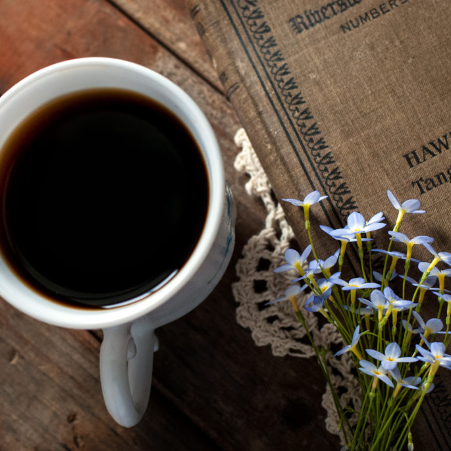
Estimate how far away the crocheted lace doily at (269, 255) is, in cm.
35.9
